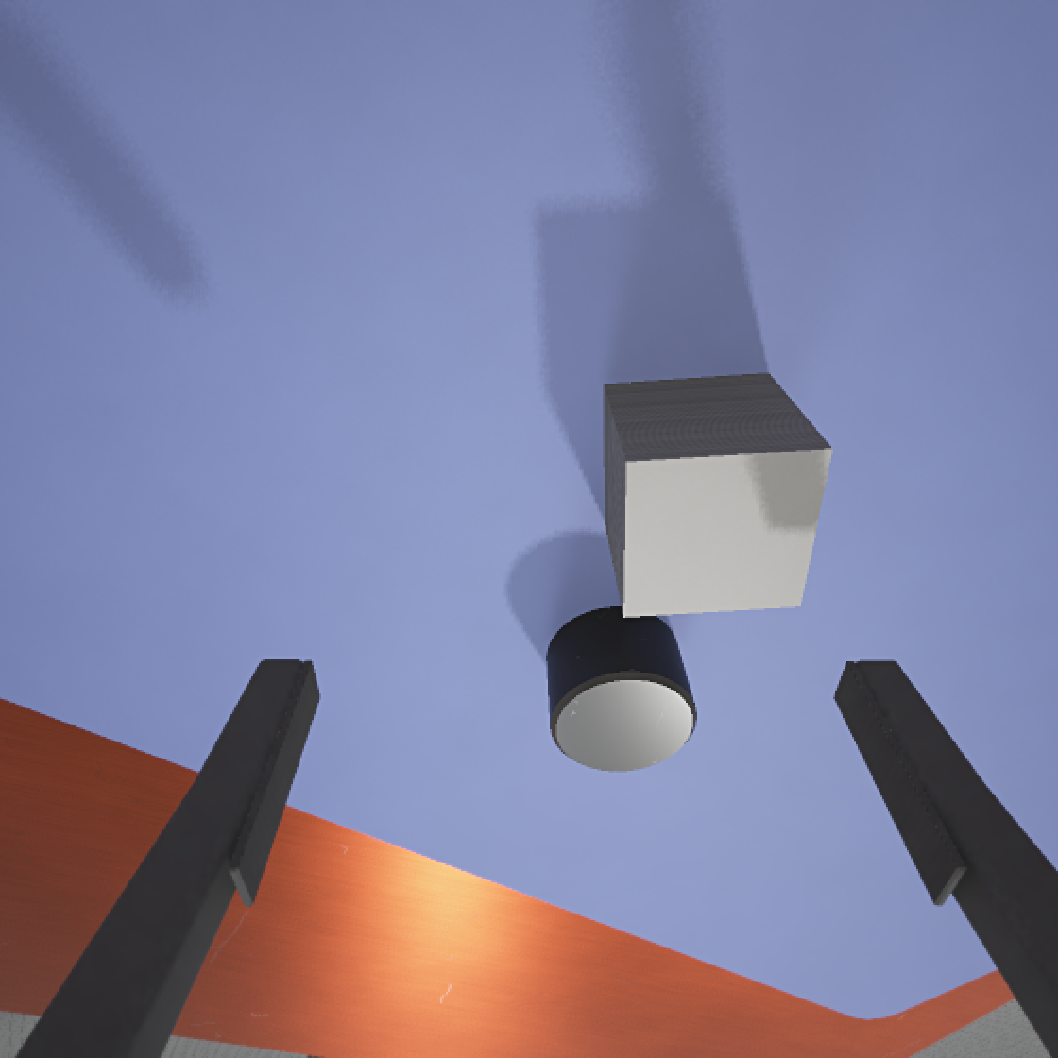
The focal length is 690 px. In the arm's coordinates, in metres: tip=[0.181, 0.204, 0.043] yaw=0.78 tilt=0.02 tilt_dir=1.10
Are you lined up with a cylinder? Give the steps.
Cylinder: at (618, 690)
Spot straight below the gripper: (560, 505)
Error right in the picture ≈ 0.014 m
Error up in the picture ≈ -0.037 m
Picture right, in the arm's axes = (cos(yaw), sin(yaw)) = (cos(0.78), sin(0.78)) = (0.711, 0.703)
Picture up, in the arm's axes = (-sin(yaw), cos(yaw)) = (-0.703, 0.711)
Move = error right × picture right + error up × picture up = 0.014 × (0.711, 0.703) + (-0.037) × (-0.703, 0.711) = (0.036, -0.016) m
New position = tip + move = (0.181, 0.204) + (0.036, -0.016) = (0.217, 0.188) m
Distance to move = √(0.036² + (-0.016)²) = 0.039 m
Lined up (within 0.02 m)? 0.039 ≥ 0.02, so no
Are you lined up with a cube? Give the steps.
Cube: at (711, 494)
Spot straight below the gripper: (560, 505)
Error right in the picture ≈ 0.025 m
Error up in the picture ≈ 0.026 m
Picture right, in the arm's axes = (cos(yaw), sin(yaw)) = (cos(0.78), sin(0.78)) = (0.711, 0.703)
Picture up, in the arm's axes = (-sin(yaw), cos(yaw)) = (-0.703, 0.711)
Move = error right × picture right + error up × picture up = 0.025 × (0.711, 0.703) + 0.026 × (-0.703, 0.711) = (-0.001, 0.036) m
New position = tip + move = (0.181, 0.204) + (-0.001, 0.036) = (0.180, 0.240) m
Distance to move = √((-0.001)² + 0.036²) = 0.036 m
Lined up (within 0.02 m)? 0.036 ≥ 0.02, so no
